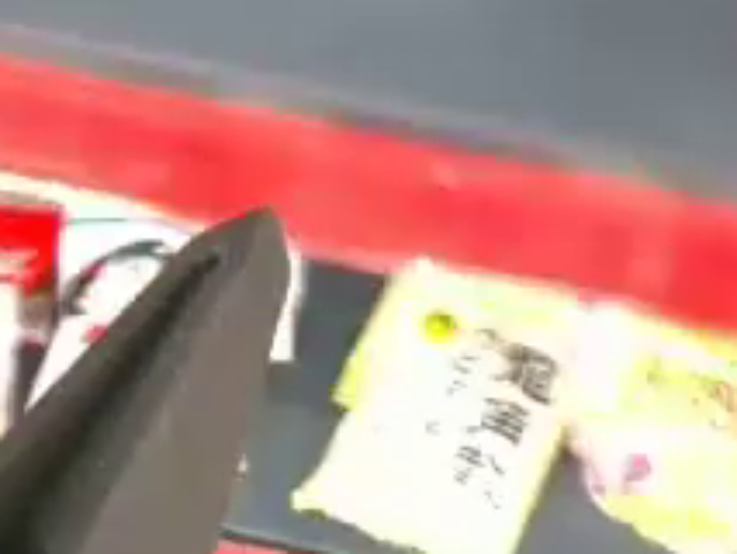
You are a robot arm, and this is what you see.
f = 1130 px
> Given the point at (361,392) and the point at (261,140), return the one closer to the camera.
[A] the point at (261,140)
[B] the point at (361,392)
A
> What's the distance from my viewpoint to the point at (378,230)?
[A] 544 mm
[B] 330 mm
B
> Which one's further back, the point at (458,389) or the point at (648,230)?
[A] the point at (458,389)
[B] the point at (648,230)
A
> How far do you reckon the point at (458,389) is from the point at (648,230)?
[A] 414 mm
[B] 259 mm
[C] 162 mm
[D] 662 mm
A
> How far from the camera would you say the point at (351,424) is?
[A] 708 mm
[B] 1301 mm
A
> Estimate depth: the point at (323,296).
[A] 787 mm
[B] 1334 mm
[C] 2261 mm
A
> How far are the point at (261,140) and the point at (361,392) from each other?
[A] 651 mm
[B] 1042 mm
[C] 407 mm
C
